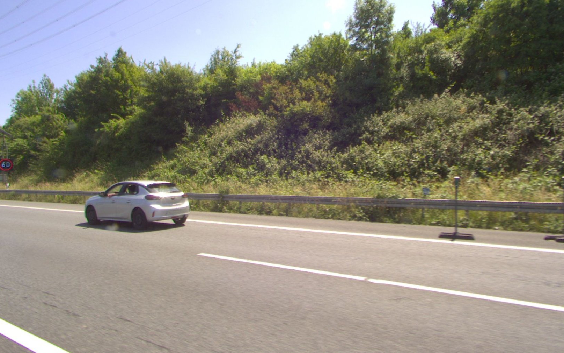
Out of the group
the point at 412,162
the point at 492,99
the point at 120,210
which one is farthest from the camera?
the point at 492,99

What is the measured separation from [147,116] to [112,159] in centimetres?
621

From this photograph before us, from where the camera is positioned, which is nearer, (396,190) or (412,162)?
(396,190)

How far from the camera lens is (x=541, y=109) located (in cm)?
1460

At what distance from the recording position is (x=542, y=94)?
54.5ft

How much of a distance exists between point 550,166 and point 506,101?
194 inches

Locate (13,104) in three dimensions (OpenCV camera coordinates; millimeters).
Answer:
(-38489, -9855, 49372)

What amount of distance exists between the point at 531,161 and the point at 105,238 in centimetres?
1526

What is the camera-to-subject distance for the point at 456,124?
1676 cm

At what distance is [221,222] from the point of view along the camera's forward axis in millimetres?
12043

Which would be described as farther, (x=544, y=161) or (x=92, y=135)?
(x=92, y=135)

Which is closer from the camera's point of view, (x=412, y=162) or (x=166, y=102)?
(x=412, y=162)

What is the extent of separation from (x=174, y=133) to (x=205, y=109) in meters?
4.38

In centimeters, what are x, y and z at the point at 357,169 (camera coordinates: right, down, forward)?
(370, -31, 1677)

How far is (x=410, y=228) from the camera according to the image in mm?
10457

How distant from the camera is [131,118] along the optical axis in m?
32.1

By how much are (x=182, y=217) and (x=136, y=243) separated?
7.91 ft

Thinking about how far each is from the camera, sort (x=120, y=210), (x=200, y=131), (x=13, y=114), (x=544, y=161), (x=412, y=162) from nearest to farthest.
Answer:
(x=120, y=210) → (x=544, y=161) → (x=412, y=162) → (x=200, y=131) → (x=13, y=114)

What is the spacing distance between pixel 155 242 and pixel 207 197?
864 centimetres

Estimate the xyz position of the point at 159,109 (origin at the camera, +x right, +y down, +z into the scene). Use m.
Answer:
(-10.17, -5.38, 28.64)

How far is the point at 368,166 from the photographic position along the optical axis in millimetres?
16761

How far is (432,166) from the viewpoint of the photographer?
1483 centimetres

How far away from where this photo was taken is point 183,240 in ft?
27.8
